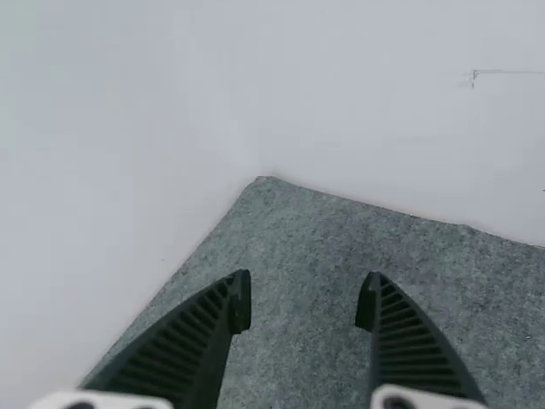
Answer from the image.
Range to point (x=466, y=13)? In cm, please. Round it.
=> Roughly 27 cm.
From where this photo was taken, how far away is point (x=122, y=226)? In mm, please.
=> Roughly 447 mm.
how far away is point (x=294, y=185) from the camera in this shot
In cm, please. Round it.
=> Roughly 53 cm.
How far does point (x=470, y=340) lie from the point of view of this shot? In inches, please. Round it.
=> Roughly 13 in.
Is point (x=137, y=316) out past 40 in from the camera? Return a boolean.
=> False
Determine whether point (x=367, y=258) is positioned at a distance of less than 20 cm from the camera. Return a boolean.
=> False
